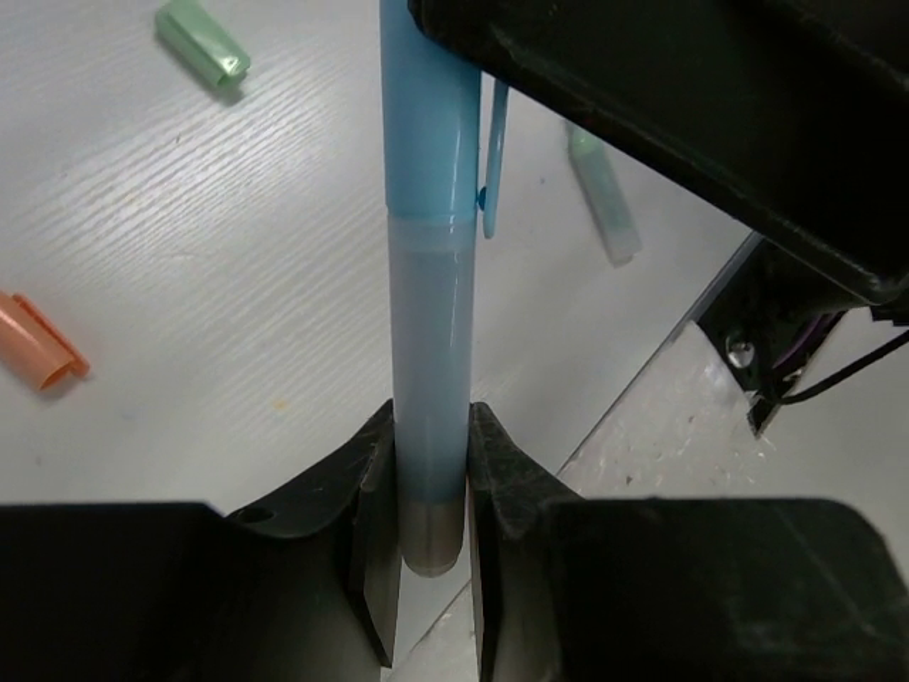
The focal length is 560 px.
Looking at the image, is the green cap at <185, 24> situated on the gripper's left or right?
That's left.
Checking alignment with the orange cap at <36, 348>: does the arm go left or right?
The answer is left.
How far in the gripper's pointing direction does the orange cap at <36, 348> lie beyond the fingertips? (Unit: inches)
The orange cap at <36, 348>: 2 in.
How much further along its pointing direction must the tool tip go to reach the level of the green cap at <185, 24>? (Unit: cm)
20 cm.
